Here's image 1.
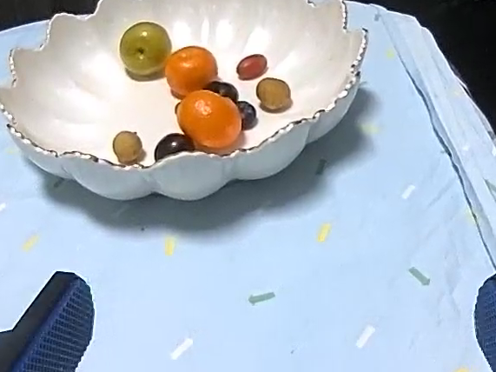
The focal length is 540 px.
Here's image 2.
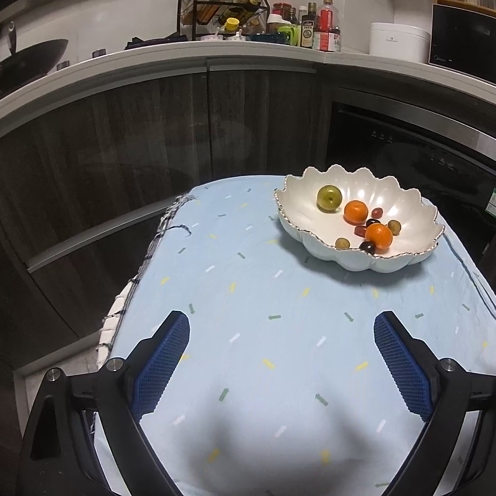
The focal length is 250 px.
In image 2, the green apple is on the right.
